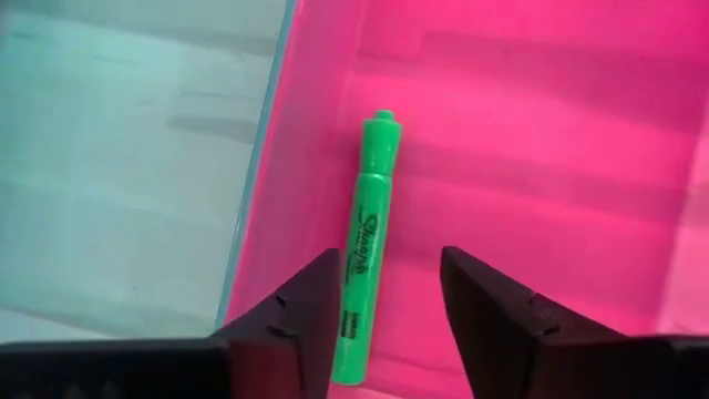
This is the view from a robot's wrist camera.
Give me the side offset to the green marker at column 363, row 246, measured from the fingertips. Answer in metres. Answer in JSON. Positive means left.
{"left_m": 0.009}
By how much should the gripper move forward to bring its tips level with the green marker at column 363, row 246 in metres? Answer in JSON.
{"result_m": 0.042}
